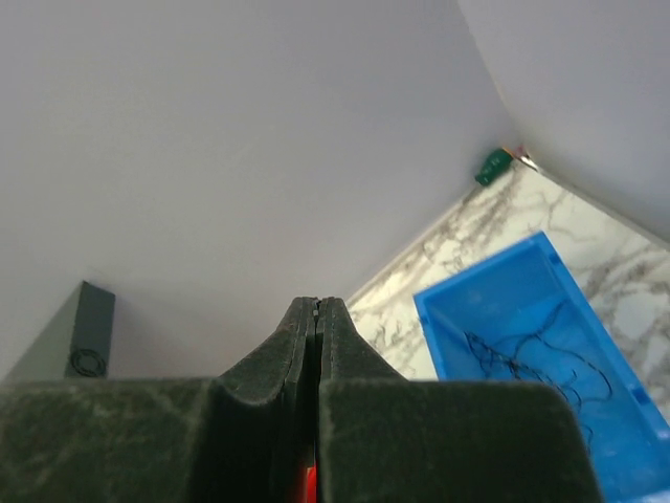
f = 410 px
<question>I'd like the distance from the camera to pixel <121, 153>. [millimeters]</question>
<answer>About 444 millimeters.</answer>
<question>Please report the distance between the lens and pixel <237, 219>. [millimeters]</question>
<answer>About 537 millimeters.</answer>
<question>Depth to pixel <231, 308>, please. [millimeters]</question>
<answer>About 618 millimeters.</answer>
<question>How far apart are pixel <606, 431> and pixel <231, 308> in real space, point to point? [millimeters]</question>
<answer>About 483 millimeters.</answer>
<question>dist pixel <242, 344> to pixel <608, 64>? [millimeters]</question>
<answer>About 589 millimeters.</answer>
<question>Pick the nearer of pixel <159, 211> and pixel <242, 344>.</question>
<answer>Pixel <159, 211>.</answer>
